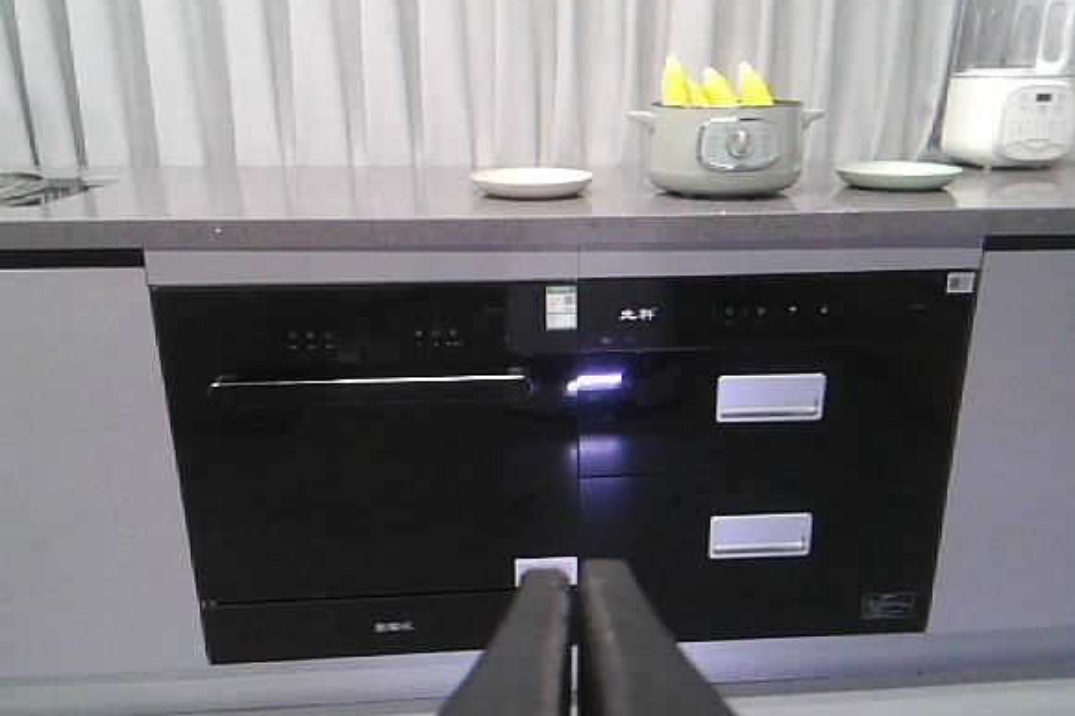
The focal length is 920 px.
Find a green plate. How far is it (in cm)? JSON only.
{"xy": [898, 172], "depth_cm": 155.5}
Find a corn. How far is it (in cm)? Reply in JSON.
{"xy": [720, 80], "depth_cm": 150.3}
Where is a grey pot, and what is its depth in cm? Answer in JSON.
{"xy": [722, 156], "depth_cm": 133.5}
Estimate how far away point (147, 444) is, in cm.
133.0
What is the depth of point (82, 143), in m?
1.82
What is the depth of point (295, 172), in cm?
172.1
